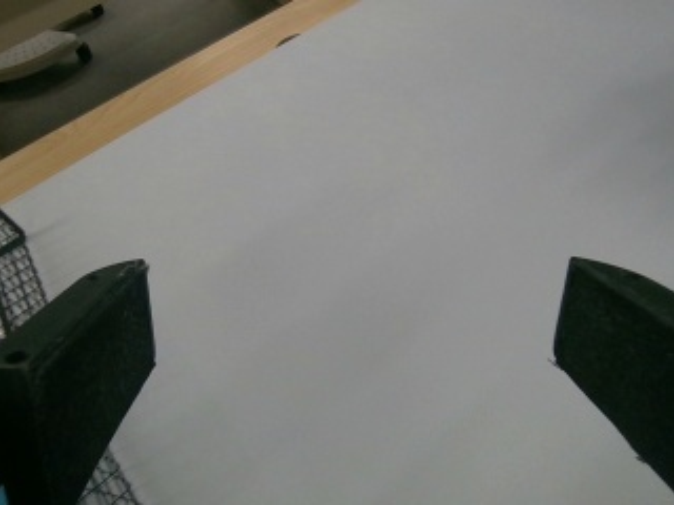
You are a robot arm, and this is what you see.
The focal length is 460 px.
Prompt: I want the one farther from the camera, the surface at [502, 402] or the surface at [357, 285].
Response: My answer is the surface at [357, 285].

Prompt: What distance is the surface at [563, 466] from the camera at?
Response: Roughly 22.4 cm.

Prompt: How far away does the surface at [525, 45] sit from the point where this was shot?
Response: I'd estimate 40.6 cm.

Prompt: what is distance of the surface at [390, 299] to the camera
Response: Around 28.4 cm.

Prompt: Please tell me the depth of the surface at [662, 131] as seen from the camera.
Response: Around 33.3 cm.

Prompt: In this image, is the surface at [308, 411] over 11 cm away from the camera? Yes or no?
Response: yes

Prompt: Work out how far the surface at [502, 402] is from the surface at [390, 299].
Response: approx 8.3 cm

Prompt: Report the point-to-point distance between the surface at [525, 45] and the surface at [563, 466].
Response: Looks like 34.0 cm.

